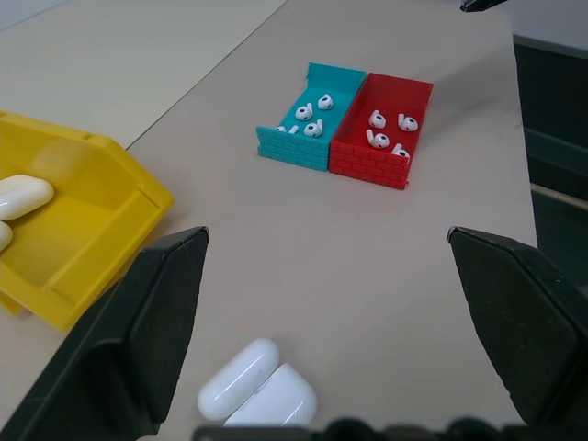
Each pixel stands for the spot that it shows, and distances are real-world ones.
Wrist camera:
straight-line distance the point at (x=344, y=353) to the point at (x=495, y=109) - 318 mm
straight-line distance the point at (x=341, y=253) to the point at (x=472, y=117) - 231 mm
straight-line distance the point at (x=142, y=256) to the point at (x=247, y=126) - 311 mm
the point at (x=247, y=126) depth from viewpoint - 366 mm
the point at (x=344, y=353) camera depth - 205 mm
